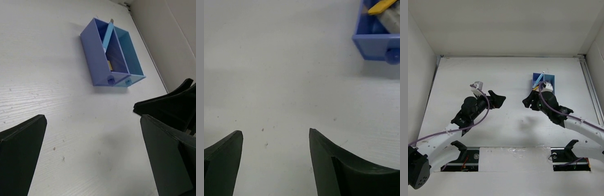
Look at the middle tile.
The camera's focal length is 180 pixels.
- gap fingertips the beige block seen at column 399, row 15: 18cm.
